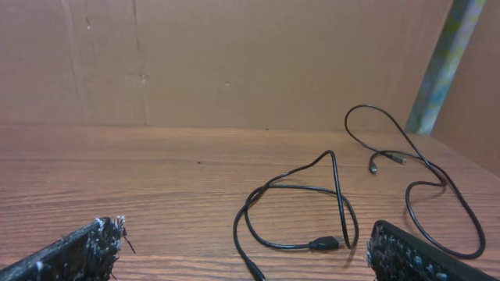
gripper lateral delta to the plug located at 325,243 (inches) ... right: 4
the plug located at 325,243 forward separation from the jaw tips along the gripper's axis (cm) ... 16
